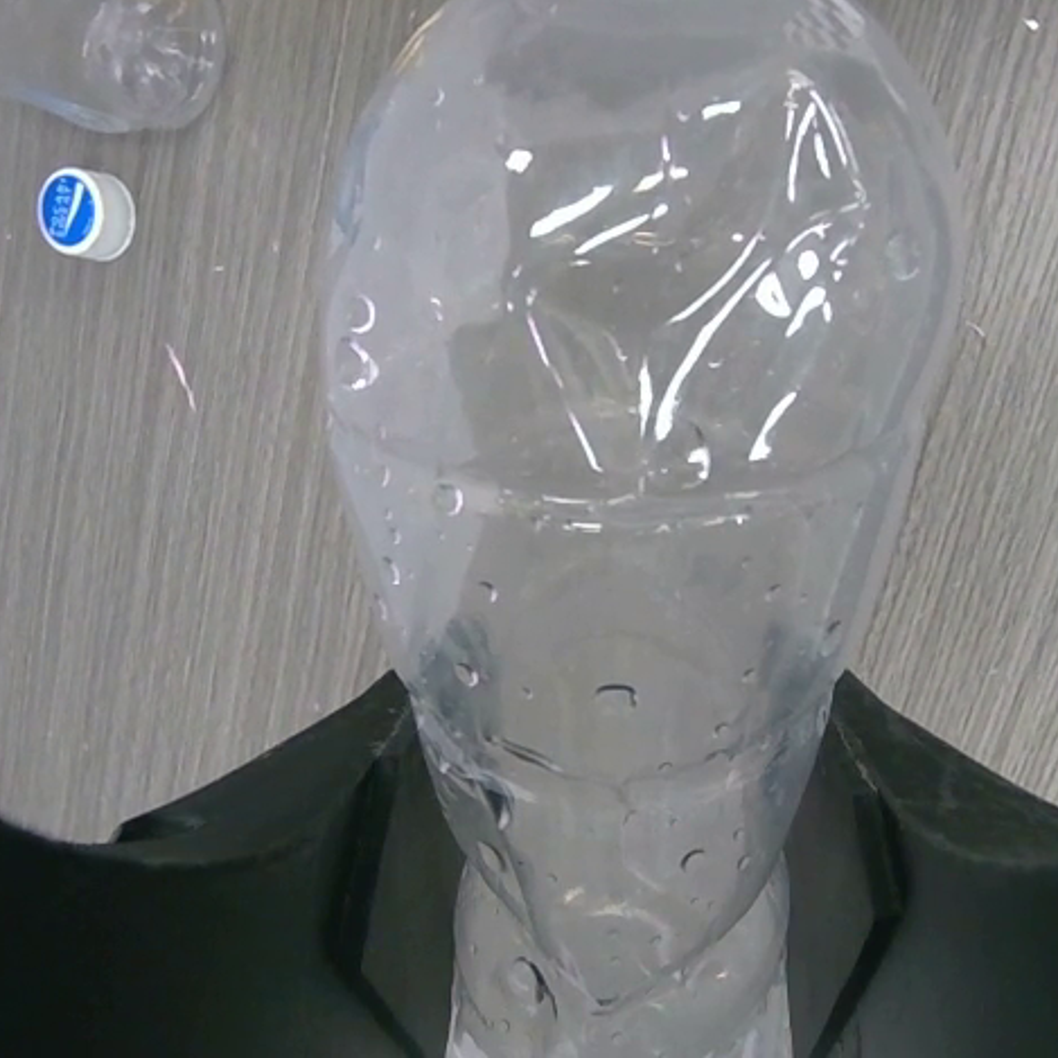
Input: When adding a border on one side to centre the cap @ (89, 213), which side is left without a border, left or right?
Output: right
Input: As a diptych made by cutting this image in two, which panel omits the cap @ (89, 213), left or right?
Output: right
